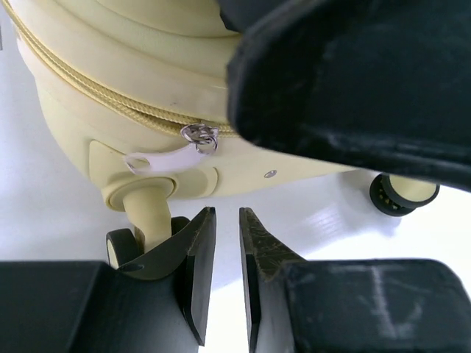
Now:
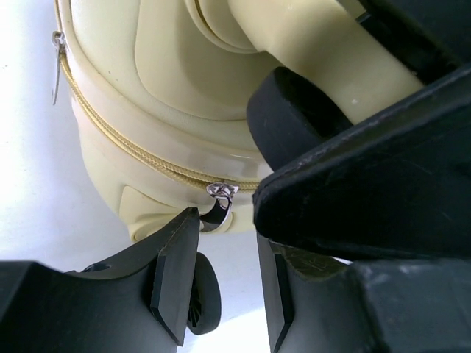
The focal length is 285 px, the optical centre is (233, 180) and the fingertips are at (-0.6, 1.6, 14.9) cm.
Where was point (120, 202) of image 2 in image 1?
[88, 162]
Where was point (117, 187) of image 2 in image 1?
[83, 143]
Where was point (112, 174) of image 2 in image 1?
[75, 128]
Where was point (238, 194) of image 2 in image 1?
[219, 139]
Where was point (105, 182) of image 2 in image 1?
[70, 139]
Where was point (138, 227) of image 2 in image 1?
[112, 190]
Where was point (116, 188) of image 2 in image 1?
[82, 145]
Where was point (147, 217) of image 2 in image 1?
[120, 177]
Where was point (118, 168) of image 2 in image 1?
[79, 117]
